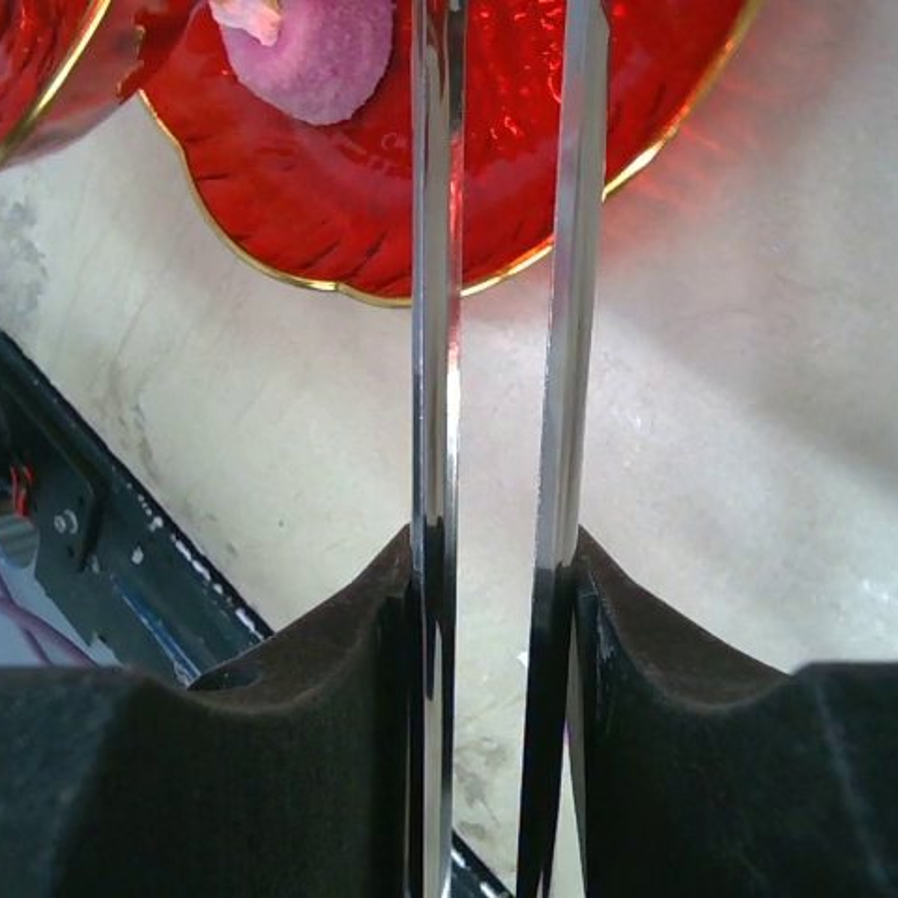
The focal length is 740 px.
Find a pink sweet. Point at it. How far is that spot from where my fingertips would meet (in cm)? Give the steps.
Where the fingertips would meet: at (493, 537), depth ≈ 15.0 cm
Pink sweet: at (322, 66), depth ≈ 22.2 cm
Ahead = object depth − fingertip depth = 22.2 − 15.0 = 7.2 cm
Right of the fingertips ≈ -5.2 cm
Down from the fingertips ≈ -13.5 cm
Distance = √(ahead² + right² + down²) = √(7.2² + (-5.2)² + (-13.5)²) = 16.2 cm
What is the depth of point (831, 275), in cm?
18.1
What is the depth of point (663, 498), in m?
0.220
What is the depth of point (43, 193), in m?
0.371
